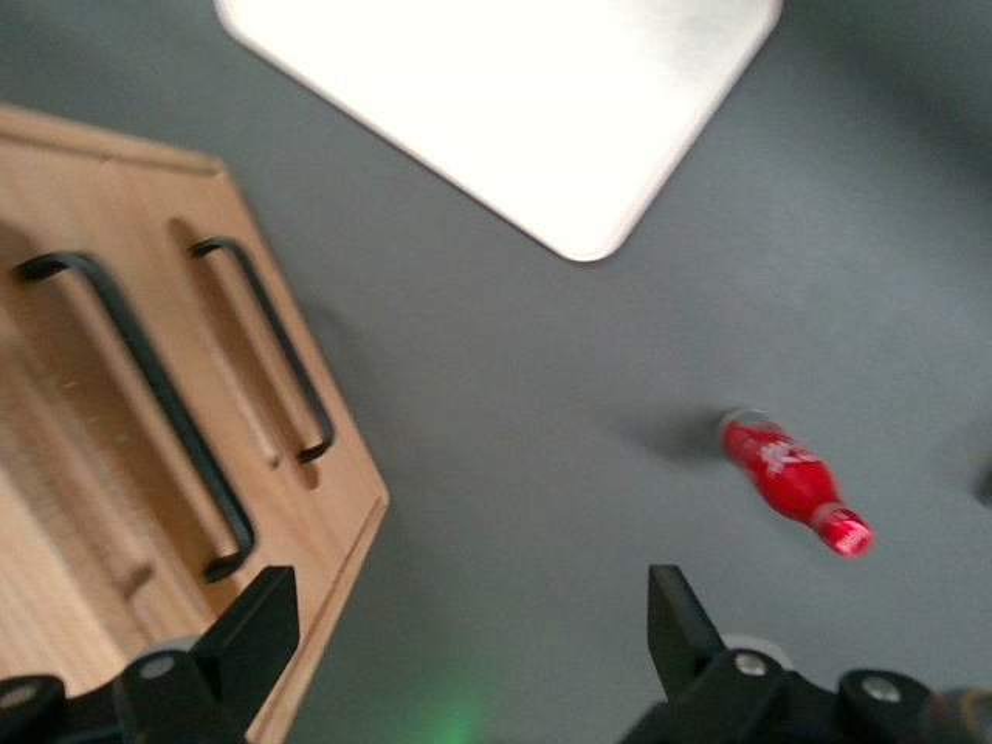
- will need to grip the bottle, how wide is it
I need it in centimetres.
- 5.1 cm.
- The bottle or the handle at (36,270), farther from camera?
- The bottle.
